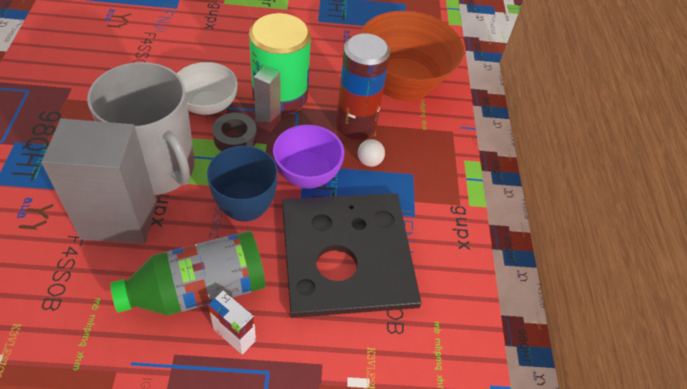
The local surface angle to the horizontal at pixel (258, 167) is 80 deg.
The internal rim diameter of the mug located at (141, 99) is 0.093 metres.
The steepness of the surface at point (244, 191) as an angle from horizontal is 0 deg.
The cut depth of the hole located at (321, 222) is 0.005 metres.
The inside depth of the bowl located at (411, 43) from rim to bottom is 0.061 metres.
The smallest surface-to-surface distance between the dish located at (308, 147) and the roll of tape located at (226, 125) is 0.036 metres.
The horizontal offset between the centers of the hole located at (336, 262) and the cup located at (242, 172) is 0.135 metres.
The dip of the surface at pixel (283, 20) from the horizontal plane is 0 deg.
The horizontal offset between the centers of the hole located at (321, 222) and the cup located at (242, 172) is 0.095 metres.
